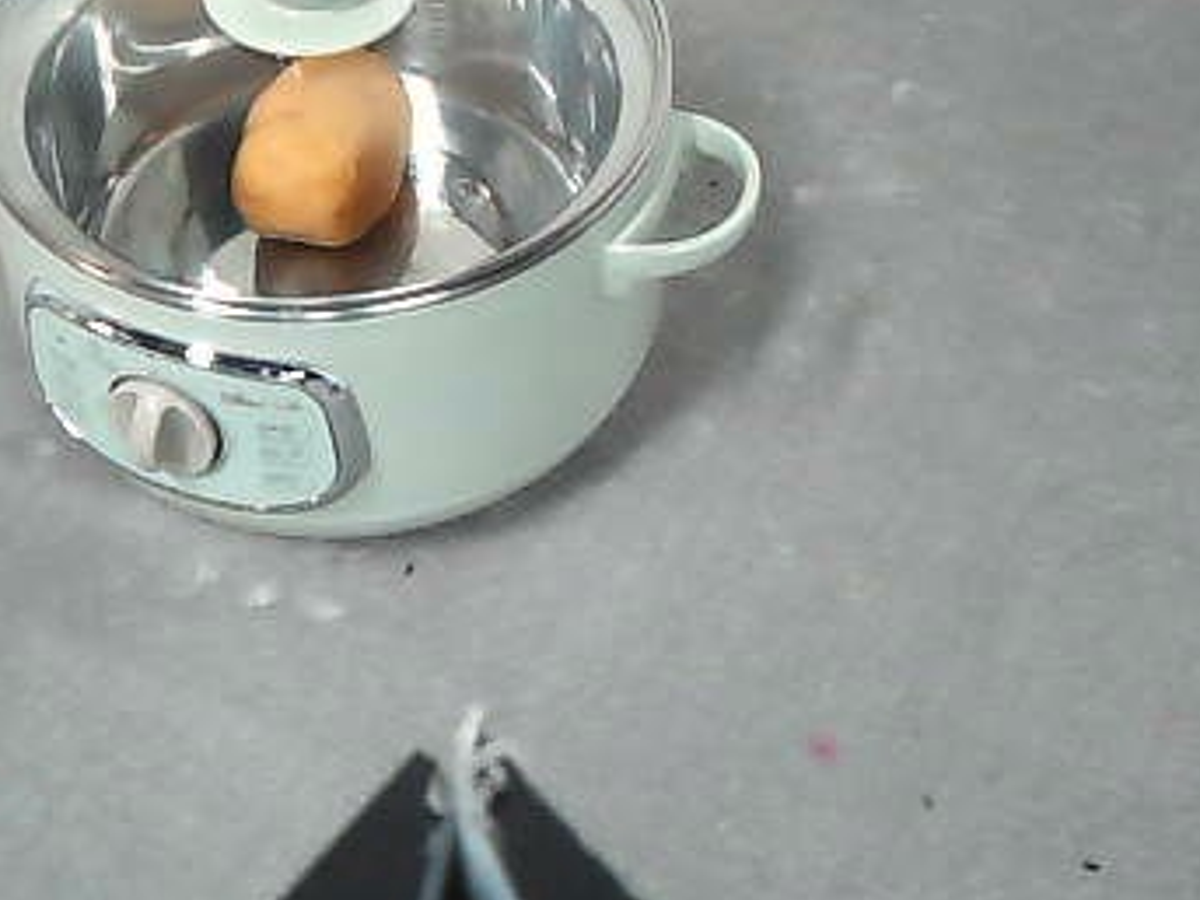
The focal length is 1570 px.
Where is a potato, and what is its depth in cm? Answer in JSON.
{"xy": [316, 145], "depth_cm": 56.0}
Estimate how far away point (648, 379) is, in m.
0.62
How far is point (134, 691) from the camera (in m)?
0.54
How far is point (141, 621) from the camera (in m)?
0.56
